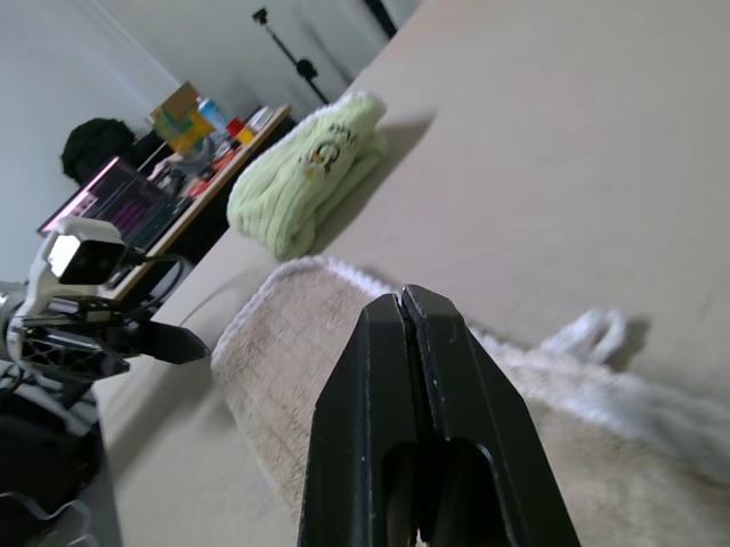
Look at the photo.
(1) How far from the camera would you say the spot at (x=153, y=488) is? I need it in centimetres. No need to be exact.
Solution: Around 29 centimetres.
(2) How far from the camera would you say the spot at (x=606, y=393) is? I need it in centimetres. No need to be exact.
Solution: Around 14 centimetres.
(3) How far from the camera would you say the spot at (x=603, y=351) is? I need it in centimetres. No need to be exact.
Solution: Around 15 centimetres.
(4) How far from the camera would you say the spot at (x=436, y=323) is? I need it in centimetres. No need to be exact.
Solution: Around 8 centimetres.
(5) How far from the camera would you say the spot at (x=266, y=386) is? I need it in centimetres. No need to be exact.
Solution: Around 27 centimetres.
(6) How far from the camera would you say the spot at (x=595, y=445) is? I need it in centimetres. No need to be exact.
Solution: Around 13 centimetres.
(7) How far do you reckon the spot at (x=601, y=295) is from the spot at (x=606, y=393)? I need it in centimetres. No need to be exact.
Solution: My estimate is 4 centimetres.
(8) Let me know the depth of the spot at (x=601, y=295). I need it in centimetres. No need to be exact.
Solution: Somewhere near 16 centimetres.
